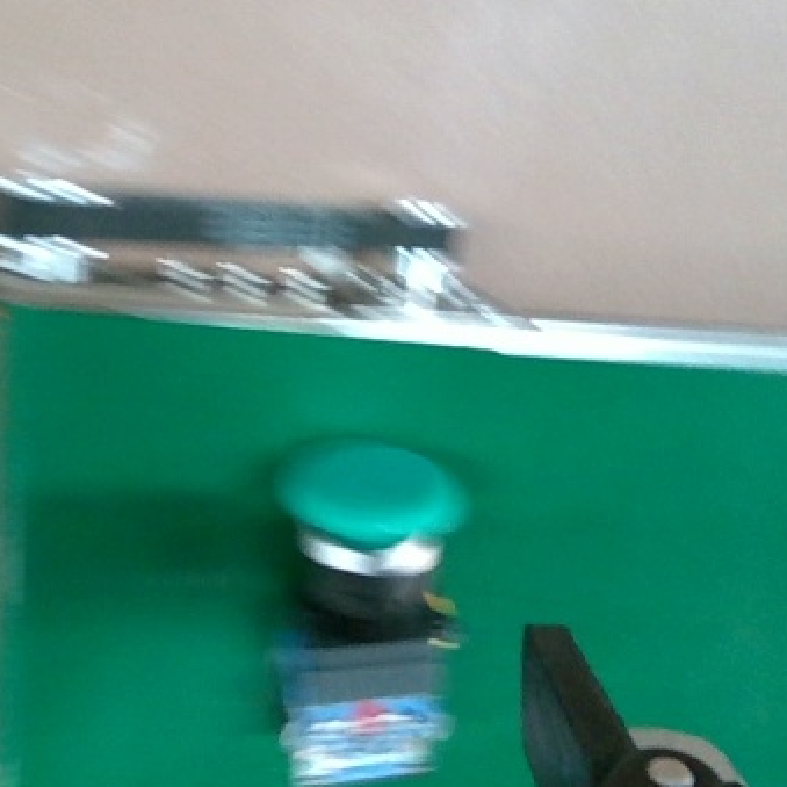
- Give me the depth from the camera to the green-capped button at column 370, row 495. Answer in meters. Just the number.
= 0.22
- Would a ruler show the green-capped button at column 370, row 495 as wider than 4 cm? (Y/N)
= N.
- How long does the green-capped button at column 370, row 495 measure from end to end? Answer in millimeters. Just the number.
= 47
